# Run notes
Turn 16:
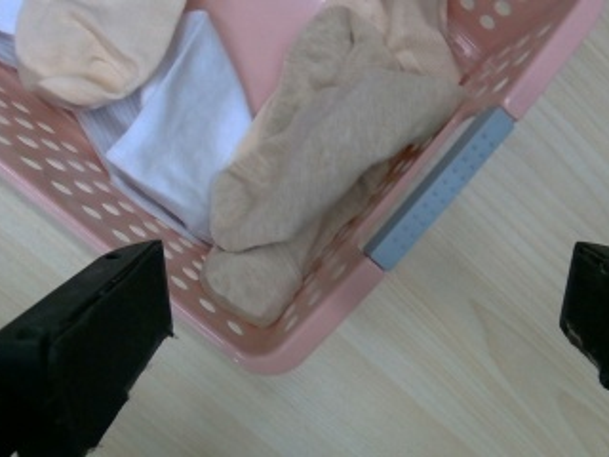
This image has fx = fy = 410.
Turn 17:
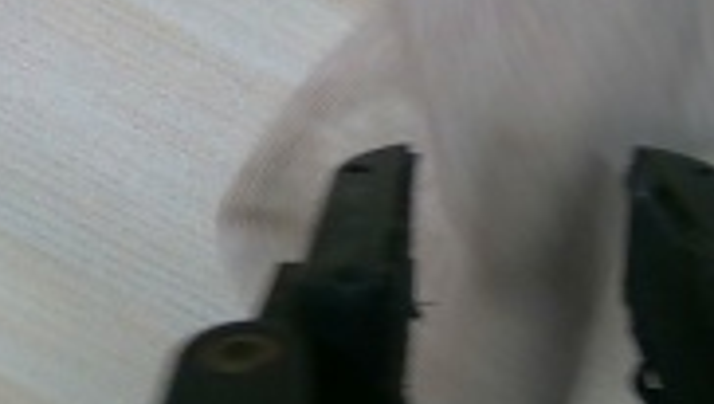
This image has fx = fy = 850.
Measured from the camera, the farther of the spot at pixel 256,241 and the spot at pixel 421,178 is the spot at pixel 256,241.
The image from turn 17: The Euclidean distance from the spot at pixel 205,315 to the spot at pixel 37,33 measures 0.061m.
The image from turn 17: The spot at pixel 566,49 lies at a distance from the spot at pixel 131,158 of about 0.085m.
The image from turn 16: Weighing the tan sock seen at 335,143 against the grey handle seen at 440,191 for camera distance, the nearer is the grey handle.
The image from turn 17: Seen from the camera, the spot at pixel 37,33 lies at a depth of 0.162m.
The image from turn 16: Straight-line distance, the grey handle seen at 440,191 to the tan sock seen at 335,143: 0.056m.
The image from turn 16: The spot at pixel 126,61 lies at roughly 0.205m from the camera.
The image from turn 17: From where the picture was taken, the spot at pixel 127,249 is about 0.169m away.
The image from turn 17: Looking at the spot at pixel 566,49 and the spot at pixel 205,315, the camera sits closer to the spot at pixel 566,49.
